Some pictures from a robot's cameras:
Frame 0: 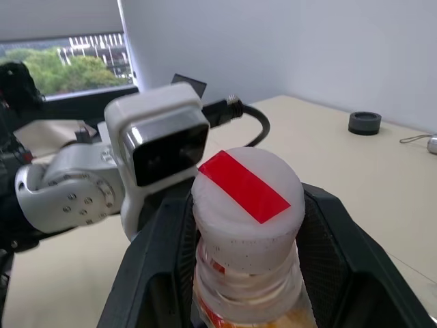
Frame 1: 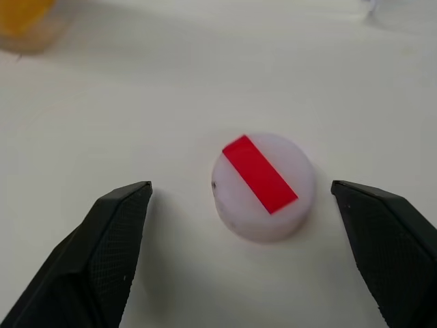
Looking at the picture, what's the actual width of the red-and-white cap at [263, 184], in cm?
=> around 3.6 cm
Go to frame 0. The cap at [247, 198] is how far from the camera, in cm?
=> around 7.7 cm
